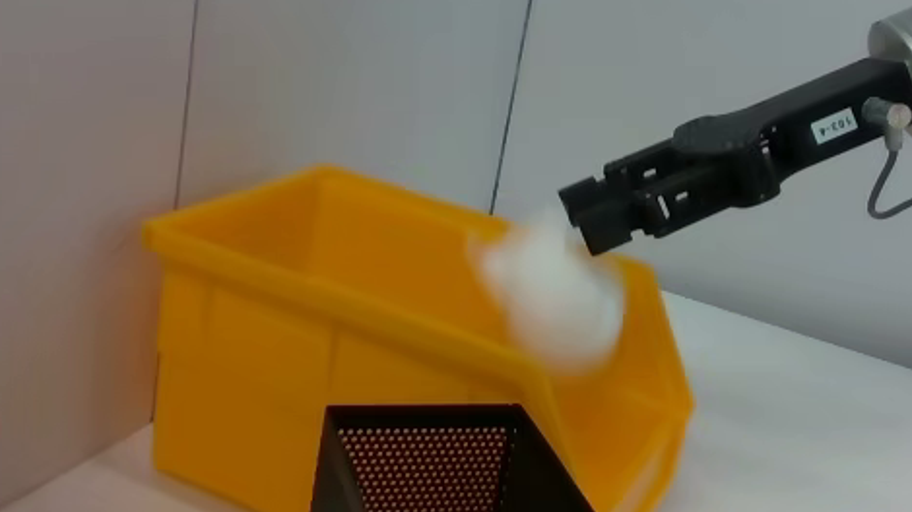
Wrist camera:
Tell me how wide the paper ball at pixel (548, 278) is.
Answer:
Around 5.5 cm
